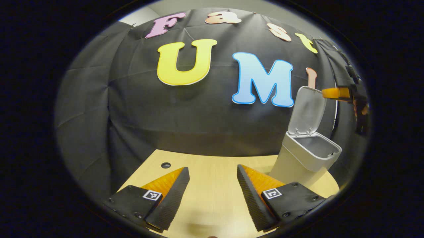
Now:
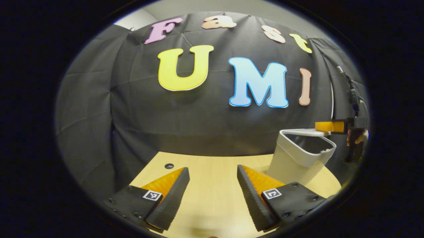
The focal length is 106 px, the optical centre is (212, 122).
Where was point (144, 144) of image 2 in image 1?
[141, 141]
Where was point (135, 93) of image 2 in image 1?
[133, 88]
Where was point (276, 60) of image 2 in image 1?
[282, 57]
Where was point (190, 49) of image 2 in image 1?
[192, 42]
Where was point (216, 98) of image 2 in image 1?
[217, 95]
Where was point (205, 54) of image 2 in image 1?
[208, 48]
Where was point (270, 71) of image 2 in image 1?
[275, 68]
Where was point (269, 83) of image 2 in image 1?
[275, 80]
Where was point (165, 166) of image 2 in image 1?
[162, 165]
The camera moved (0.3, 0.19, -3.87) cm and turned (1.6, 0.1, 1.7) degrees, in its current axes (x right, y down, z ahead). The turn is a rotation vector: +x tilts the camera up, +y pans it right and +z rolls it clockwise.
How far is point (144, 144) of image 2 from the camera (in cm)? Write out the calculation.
In image 1: (141, 141)
Lens distortion: too large to triangulate
Depth by eye ~ 66.3 cm
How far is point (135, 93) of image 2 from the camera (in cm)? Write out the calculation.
In image 1: (133, 88)
Lens distortion: too large to triangulate
Depth by eye ~ 56.4 cm
